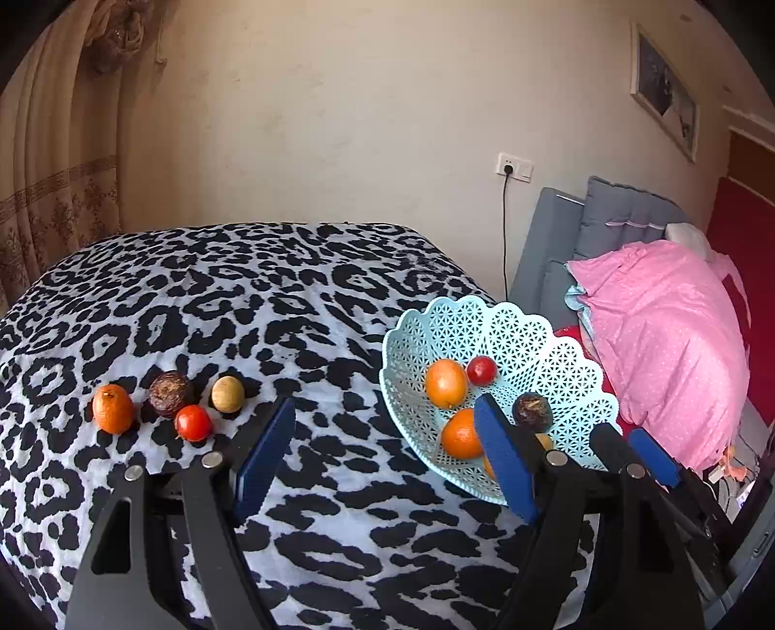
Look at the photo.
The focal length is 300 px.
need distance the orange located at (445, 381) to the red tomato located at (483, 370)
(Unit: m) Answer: 0.053 meters
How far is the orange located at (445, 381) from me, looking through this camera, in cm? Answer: 23.0 centimeters
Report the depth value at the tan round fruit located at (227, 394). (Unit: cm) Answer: 19.6 centimeters
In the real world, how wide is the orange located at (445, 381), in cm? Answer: 3.4 centimeters
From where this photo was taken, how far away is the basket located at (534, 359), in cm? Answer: 28.4 centimeters
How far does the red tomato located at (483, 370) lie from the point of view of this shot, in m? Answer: 0.262 meters
